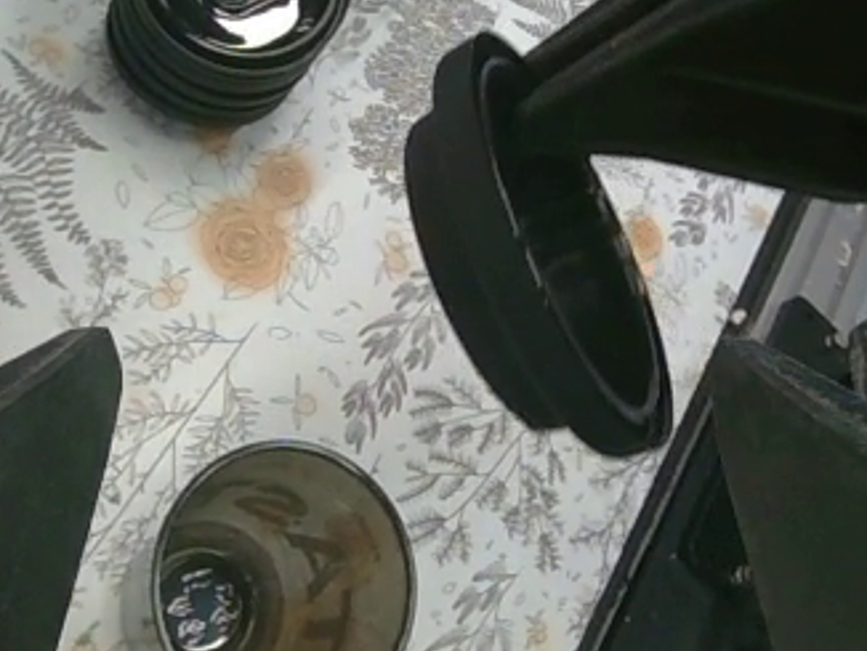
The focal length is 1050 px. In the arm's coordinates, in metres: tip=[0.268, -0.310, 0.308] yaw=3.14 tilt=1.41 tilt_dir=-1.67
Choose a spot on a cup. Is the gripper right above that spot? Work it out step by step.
Cup: at (272, 593)
Going straight down, the gripper lands at: (17, 623)
Gap right in the picture ≈ 0.089 m
Gap up in the picture ≈ 0.016 m
Picture right, in the arm's axes = (cos(yaw), sin(yaw)) = (cos(3.14), sin(3.14)) = (-1.000, 0.002)
Picture up, in the arm's axes = (-sin(yaw), cos(yaw)) = (-0.002, -1.000)
Move = gap right * picture right + gap up * picture up = 0.089 * (-1.000, 0.002) + 0.016 * (-0.002, -1.000) = (-0.089, -0.016) m
Target = tip + move = (0.268, -0.310) + (-0.089, -0.016) = (0.179, -0.326) m
Length of the move = sqrt((-0.089)^2 + (-0.016)^2) = 0.090 m
Lined up (within 0.02 m)? 0.090 >= 0.02, so no
